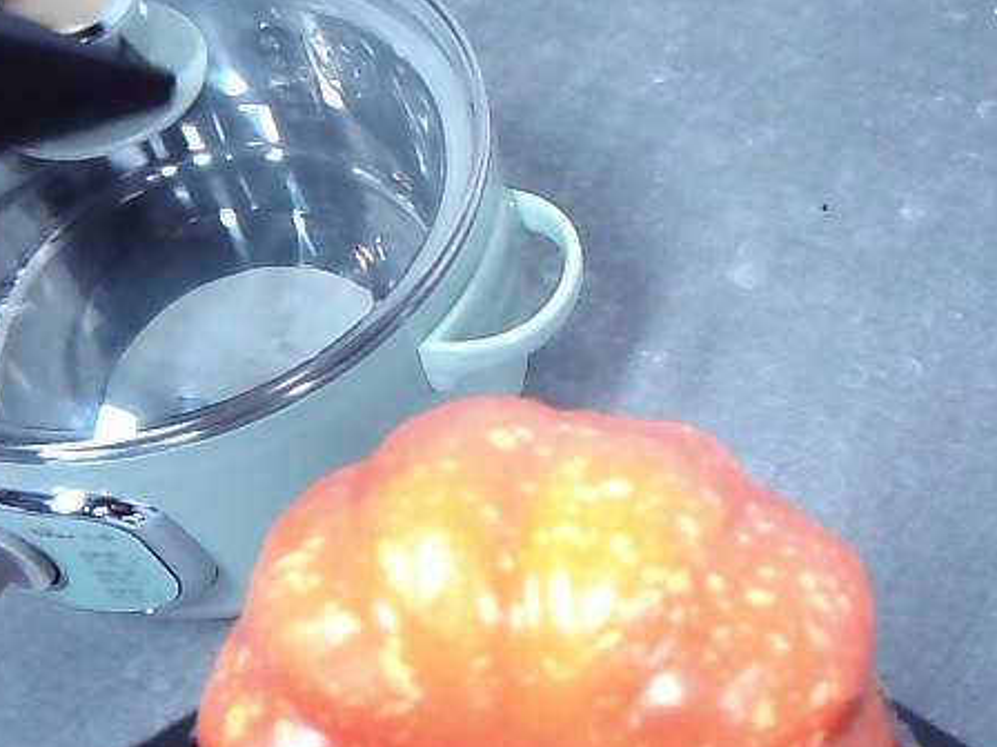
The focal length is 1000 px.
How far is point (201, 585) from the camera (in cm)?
35.0
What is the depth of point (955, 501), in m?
0.420
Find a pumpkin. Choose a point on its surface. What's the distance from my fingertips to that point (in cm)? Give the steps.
Where the fingertips would meet: at (555, 716), depth ≈ 13.4 cm
Pumpkin: at (550, 730), depth ≈ 8.7 cm
Ahead = object depth - fingertip depth = 8.7 - 13.4 = -4.7 cm
Right of the fingertips ≈ 0.0 cm
Down from the fingertips ≈ -0.8 cm
Straight-line distance = sqrt(ahead^2 + right^2 + down^2) = sqrt((-4.7)^2 + 0.0^2 + (-0.8)^2) = 4.8 cm
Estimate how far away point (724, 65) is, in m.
0.555
